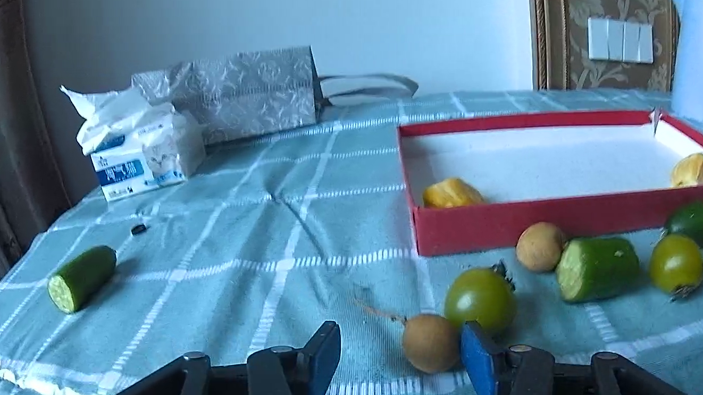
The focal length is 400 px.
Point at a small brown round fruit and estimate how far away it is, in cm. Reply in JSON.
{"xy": [430, 337], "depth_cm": 16.2}
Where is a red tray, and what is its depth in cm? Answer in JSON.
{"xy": [587, 172], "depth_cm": 33.5}
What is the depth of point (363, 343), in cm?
19.2
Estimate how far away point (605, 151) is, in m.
0.37
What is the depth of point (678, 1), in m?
0.46
